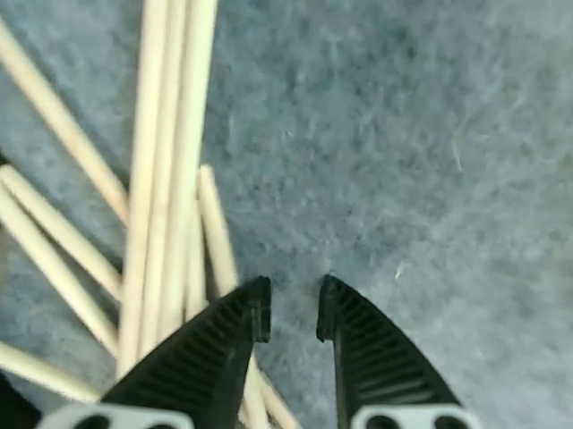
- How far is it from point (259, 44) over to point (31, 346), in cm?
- about 12.0 cm
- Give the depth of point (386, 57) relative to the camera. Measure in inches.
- about 3.9 in
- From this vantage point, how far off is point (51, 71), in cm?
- about 10.1 cm
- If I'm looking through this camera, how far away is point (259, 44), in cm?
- about 9.7 cm
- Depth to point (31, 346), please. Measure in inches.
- about 5.2 in
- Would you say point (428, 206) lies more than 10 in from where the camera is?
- no
